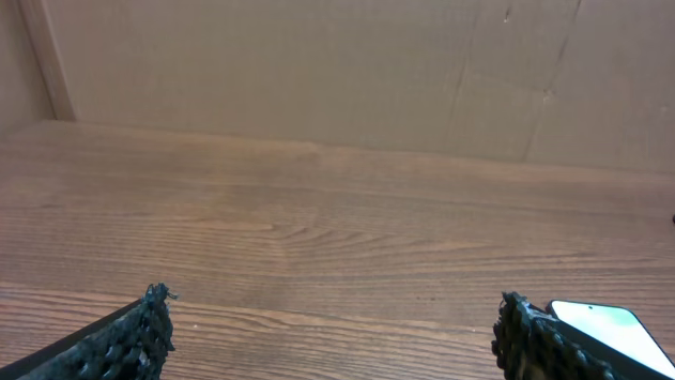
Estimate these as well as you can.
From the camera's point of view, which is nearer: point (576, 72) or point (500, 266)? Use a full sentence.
Of the two, point (576, 72) and point (500, 266), the one nearest the camera is point (500, 266).
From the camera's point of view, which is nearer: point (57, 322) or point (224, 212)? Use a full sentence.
Of the two, point (57, 322) and point (224, 212), the one nearest the camera is point (57, 322).
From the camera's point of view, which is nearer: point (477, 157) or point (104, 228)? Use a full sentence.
Of the two, point (477, 157) and point (104, 228), the one nearest the camera is point (104, 228).
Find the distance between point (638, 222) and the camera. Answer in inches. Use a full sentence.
Measured from the camera, point (638, 222) is 18.3 inches away.
